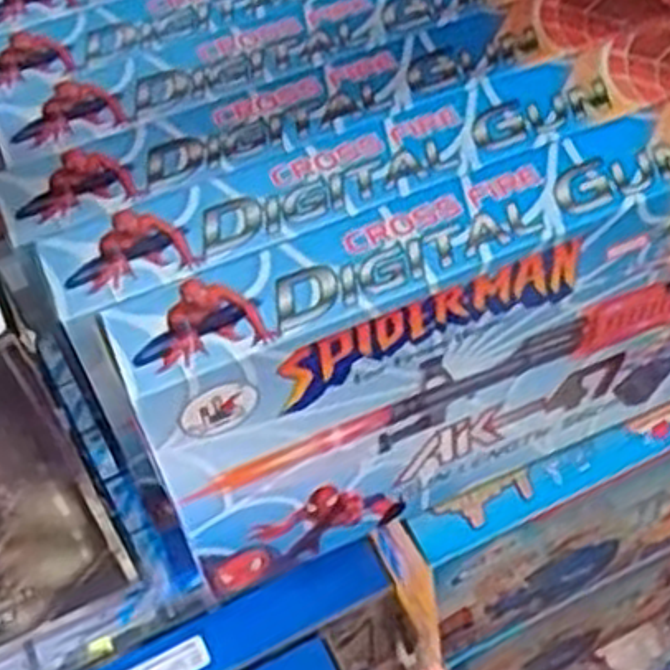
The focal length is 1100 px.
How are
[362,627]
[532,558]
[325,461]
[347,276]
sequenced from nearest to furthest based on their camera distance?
[347,276], [325,461], [532,558], [362,627]

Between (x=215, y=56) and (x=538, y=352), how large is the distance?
0.220 meters

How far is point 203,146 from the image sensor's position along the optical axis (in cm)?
51.2

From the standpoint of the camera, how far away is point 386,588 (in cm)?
74.8

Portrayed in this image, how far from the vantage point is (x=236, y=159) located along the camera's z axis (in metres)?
0.506

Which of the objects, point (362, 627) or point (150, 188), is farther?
point (362, 627)

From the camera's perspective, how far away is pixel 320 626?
2.440 ft

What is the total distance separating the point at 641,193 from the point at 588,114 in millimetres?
56

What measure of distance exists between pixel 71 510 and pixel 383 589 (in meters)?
0.294

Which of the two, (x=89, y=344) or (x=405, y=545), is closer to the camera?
(x=89, y=344)

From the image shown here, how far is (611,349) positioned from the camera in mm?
563

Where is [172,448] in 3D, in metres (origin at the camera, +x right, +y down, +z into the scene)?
(-0.067, 0.047, 0.466)

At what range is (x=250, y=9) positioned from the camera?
22.56 inches

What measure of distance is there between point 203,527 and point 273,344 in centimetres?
12.6

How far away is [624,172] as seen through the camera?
0.479 m

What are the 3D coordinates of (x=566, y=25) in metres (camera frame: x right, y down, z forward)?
(0.117, -0.157, 0.543)

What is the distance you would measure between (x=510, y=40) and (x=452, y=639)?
0.384 m

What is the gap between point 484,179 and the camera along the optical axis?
48.5cm

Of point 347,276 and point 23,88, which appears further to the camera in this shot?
point 23,88

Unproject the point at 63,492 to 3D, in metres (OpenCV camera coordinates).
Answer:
(-0.120, 0.070, 0.503)

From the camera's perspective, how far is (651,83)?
51.3 centimetres

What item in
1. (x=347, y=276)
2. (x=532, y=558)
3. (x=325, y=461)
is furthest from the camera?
(x=532, y=558)

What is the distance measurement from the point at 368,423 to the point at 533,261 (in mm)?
113
